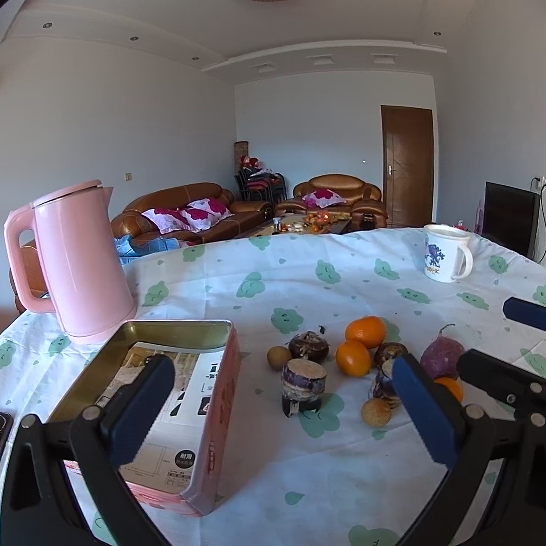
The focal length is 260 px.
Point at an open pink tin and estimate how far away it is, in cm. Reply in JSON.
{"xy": [186, 400], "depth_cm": 23.1}
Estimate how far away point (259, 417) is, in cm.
21.7
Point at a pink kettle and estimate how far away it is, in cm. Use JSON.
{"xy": [78, 262], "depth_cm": 28.7}
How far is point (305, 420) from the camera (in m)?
0.211
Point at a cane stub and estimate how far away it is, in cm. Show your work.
Pixel: (303, 385)
Edges: (281, 388), (325, 386)
Size in the image = sqrt((325 - 281)**2 + (388 - 386)**2) = 44 px
Actual size ~ 3.8 cm
Depth = focal length * actual size / size in the image = 260 * 3.8 / 44 = 22.5 cm
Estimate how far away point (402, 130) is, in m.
3.457
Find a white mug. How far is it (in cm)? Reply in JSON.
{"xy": [446, 254], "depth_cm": 41.8}
